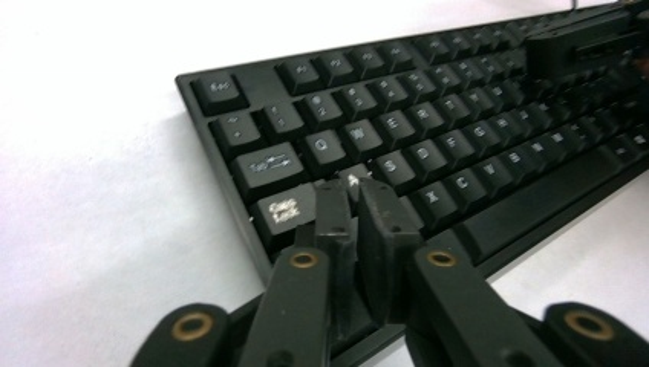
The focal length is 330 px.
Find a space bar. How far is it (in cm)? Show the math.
Location: (510, 217)
Endpoints: (529, 185), (548, 216)
Size in the image = √((548 - 529)² + (216 - 185)²) = 36 px
Physical size ≈ 1.6 cm
Distance from the camera = focal length × physical size / size in the image = 330 × 1.6 / 36 = 14.7 cm
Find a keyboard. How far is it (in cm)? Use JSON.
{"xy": [418, 112], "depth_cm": 15.7}
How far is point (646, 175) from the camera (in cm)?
21.1
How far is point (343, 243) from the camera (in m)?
0.07
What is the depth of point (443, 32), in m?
0.20
